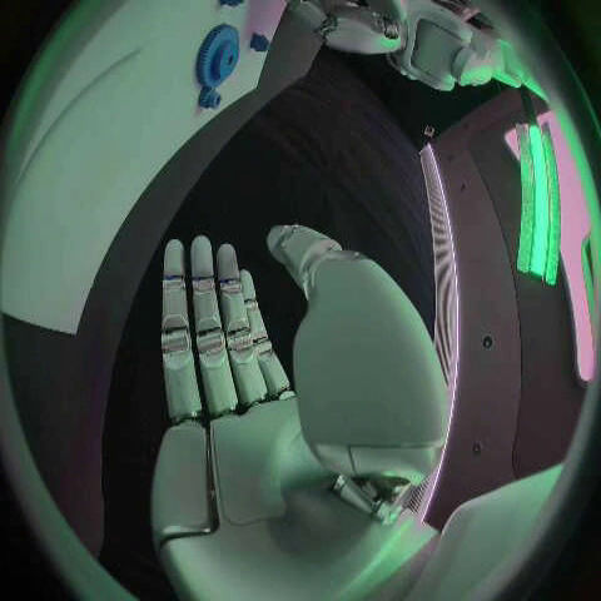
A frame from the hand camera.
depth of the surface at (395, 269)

Somewhere near 99.7 centimetres.

